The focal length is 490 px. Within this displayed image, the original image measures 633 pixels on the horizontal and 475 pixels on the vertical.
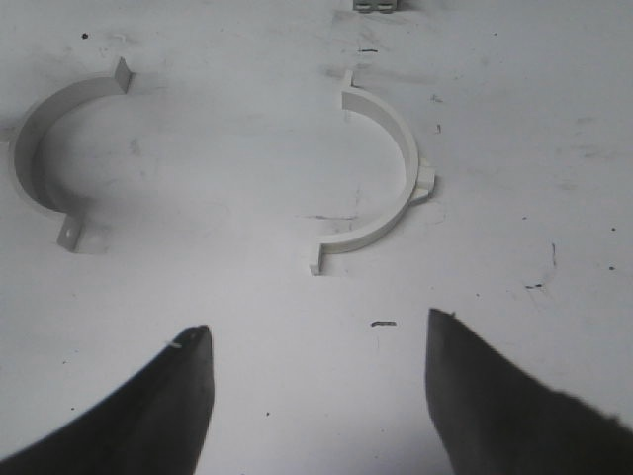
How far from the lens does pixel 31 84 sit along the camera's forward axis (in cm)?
39.1

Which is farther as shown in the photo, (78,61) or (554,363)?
(78,61)

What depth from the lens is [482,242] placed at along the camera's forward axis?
12.63 inches

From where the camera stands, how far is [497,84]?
1.204 ft

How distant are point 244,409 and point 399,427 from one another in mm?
91

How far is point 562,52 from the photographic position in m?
0.374

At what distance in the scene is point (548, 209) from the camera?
327mm

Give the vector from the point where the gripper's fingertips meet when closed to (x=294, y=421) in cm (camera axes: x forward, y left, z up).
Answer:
(17.0, 1.4, -8.2)

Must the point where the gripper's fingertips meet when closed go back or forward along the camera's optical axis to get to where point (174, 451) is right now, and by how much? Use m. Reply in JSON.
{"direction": "back", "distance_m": 0.027}

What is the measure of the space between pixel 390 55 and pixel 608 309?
0.770 ft

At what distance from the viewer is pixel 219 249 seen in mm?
329

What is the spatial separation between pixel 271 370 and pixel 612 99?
308 millimetres

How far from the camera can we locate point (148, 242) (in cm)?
33.4

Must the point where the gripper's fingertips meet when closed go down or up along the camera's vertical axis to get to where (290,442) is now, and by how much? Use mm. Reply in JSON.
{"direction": "down", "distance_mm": 93}

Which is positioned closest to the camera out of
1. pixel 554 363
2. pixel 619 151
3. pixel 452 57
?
pixel 554 363

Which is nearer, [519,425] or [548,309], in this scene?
[519,425]

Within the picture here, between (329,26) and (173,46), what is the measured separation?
0.128 meters

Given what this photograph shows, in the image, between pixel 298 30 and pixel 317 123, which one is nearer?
pixel 317 123

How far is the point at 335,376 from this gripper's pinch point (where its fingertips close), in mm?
188

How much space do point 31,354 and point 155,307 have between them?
81mm

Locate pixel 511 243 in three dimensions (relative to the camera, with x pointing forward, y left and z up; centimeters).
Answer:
(31.9, -13.0, -1.2)

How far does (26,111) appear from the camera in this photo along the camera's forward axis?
36.0cm

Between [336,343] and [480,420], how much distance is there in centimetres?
21.9

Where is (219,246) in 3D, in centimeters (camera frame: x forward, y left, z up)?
(33.0, 6.4, -1.4)

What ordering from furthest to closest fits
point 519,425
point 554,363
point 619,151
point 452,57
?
point 452,57 → point 619,151 → point 554,363 → point 519,425

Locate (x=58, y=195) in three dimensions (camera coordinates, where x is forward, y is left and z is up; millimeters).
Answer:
(351, 182, 22)

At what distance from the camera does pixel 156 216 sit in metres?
0.341
